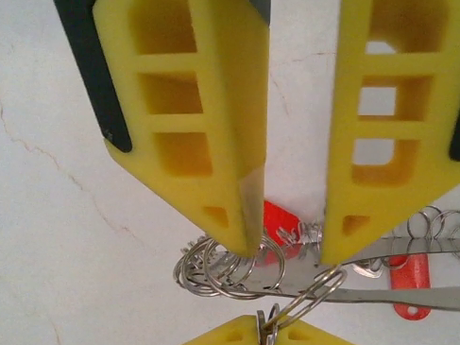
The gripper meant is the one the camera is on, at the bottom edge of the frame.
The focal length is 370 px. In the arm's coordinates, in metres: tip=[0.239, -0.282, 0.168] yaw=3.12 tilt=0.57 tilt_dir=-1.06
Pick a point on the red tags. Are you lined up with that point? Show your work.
Red tags: pixel (409, 276)
Where the gripper would land: (339, 259)
Error right in the image ≈ 0.041 m
Error up in the image ≈ -0.008 m
Image right, in the arm's axes = (cos(yaw), sin(yaw)) = (cos(3.12), sin(3.12)) = (-1.000, 0.022)
Image up, in the arm's axes = (-sin(yaw), cos(yaw)) = (-0.022, -1.000)
Move = error right · image right + error up · image up = 0.041 · (-1.000, 0.022) + (-0.008) · (-0.022, -1.000) = (-0.041, 0.009) m
Goal = tip + move = (0.239, -0.282) + (-0.041, 0.009) = (0.198, -0.273) m
Distance to move = √((-0.041)² + 0.009²) = 0.042 m
Lined up (within 0.02 m)? 0.042 ≥ 0.02, so no
